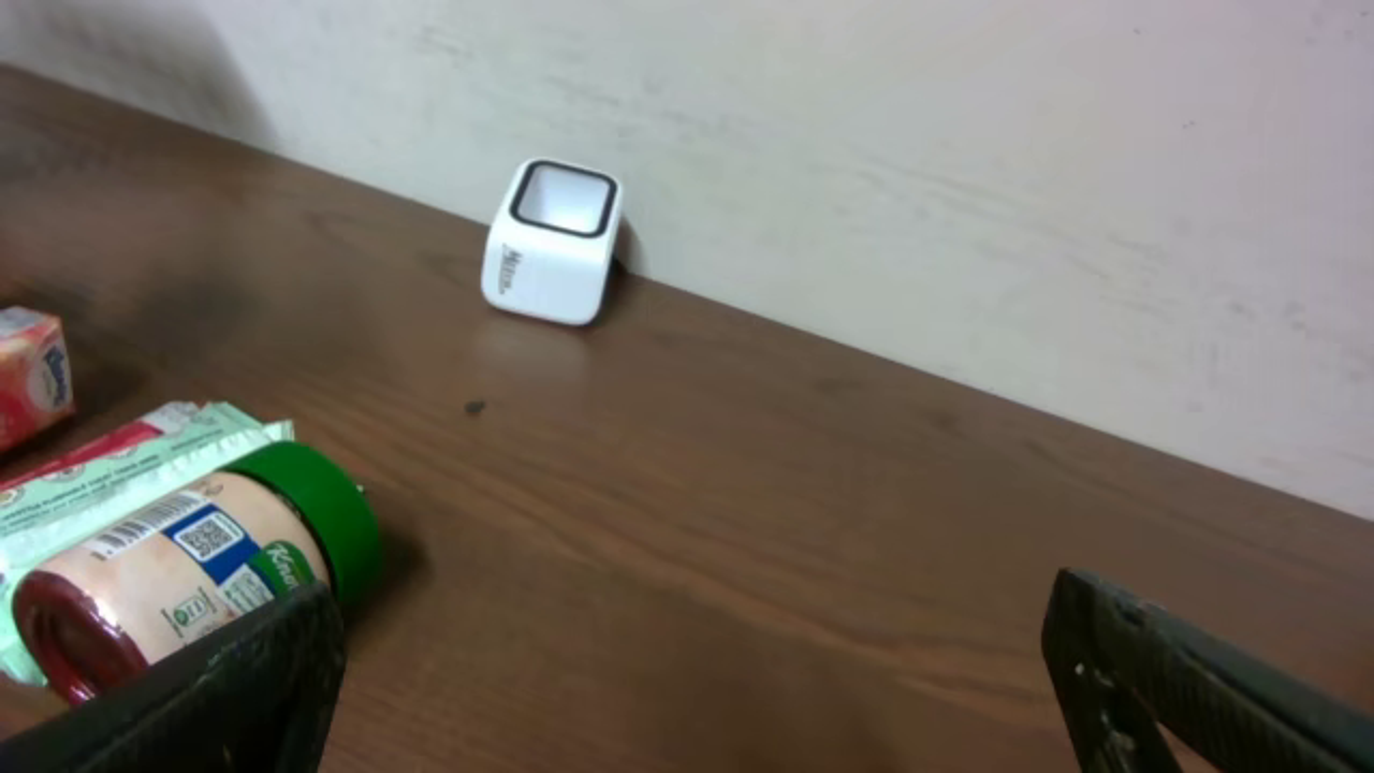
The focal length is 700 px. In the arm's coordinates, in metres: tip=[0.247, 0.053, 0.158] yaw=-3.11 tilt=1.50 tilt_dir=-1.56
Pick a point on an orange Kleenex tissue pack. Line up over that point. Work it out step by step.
Orange Kleenex tissue pack: at (35, 368)
Where the gripper would land: below the picture
Offset right in the picture ≈ -0.254 m
Offset up in the picture ≈ 0.191 m
Picture right, in the arm's axes = (cos(yaw), sin(yaw)) = (cos(-3.11), sin(-3.11)) = (-1.000, -0.032)
Picture up, in the arm's axes = (-sin(yaw), cos(yaw)) = (0.032, -1.000)
Move = offset right × picture right + offset up × picture up = -0.254 × (-1.000, -0.032) + 0.191 × (0.032, -1.000) = (0.260, -0.183) m
Target = tip + move = (0.247, 0.053) + (0.260, -0.183) = (0.507, -0.130) m
Length of the move = √(0.260² + (-0.183)²) = 0.318 m
Already lined up (within 0.02 m)? 0.318 ≥ 0.02, so no
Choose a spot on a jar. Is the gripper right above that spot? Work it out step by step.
Jar: at (265, 529)
Where the gripper would land: below the picture
Offset right in the picture ≈ -0.115 m
Offset up in the picture ≈ 0.105 m
Picture right, in the arm's axes = (cos(yaw), sin(yaw)) = (cos(-3.11), sin(-3.11)) = (-1.000, -0.032)
Picture up, in the arm's axes = (-sin(yaw), cos(yaw)) = (0.032, -1.000)
Move = offset right × picture right + offset up × picture up = -0.115 × (-1.000, -0.032) + 0.105 × (0.032, -1.000) = (0.118, -0.101) m
Target = tip + move = (0.247, 0.053) + (0.118, -0.101) = (0.365, -0.048) m
Length of the move = √(0.118² + (-0.101)²) = 0.155 m
Lined up (within 0.02 m)? 0.155 ≥ 0.02, so no
